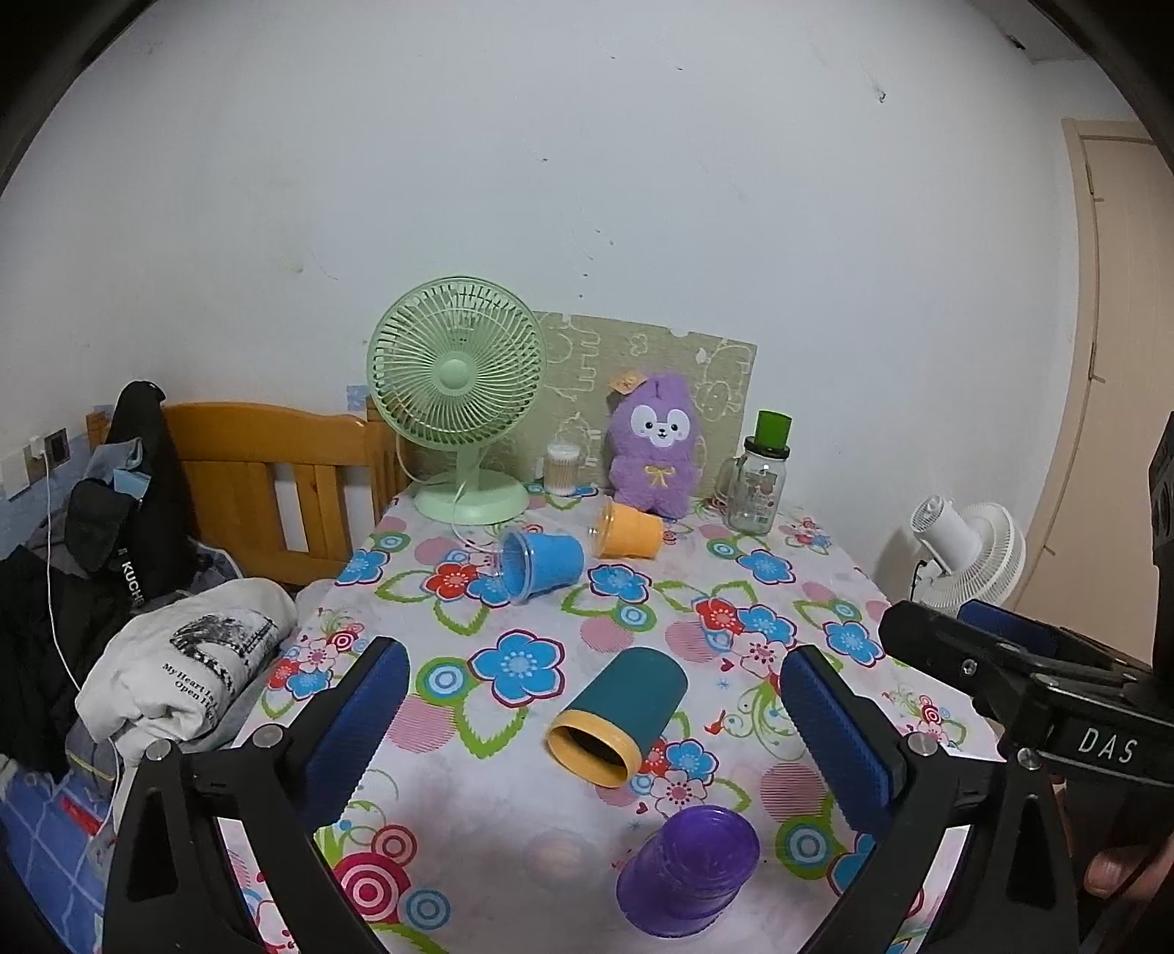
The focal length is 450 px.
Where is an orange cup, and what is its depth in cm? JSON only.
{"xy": [630, 529], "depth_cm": 54.2}
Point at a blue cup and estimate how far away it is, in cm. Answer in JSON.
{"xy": [541, 563], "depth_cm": 44.6}
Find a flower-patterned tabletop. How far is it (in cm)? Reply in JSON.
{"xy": [513, 821], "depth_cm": 24.1}
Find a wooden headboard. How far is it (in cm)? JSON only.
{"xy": [271, 478], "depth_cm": 70.6}
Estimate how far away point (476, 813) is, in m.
0.24
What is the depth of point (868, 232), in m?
0.60
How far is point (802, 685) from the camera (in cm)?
9.5
